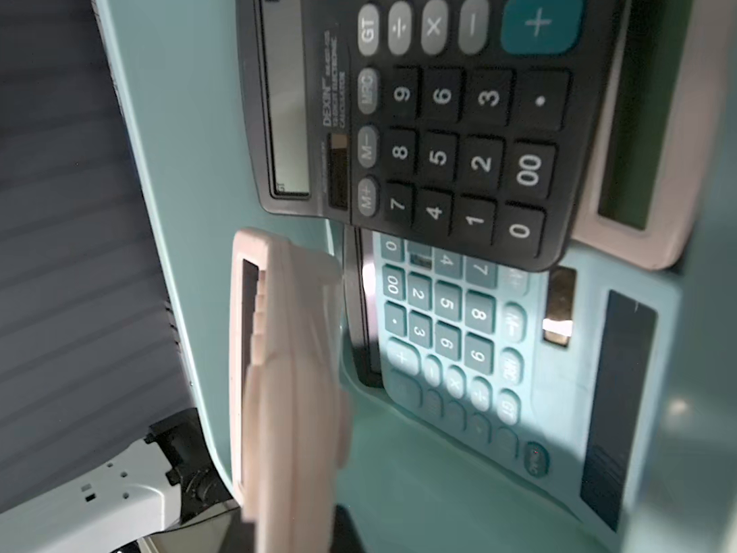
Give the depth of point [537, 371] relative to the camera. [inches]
8.1 inches
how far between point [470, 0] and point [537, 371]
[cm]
13.8 centimeters
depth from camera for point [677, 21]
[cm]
13.9 centimeters
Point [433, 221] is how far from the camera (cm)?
19.6 centimeters
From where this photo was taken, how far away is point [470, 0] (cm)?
15.9 centimeters
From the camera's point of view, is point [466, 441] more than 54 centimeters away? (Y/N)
N
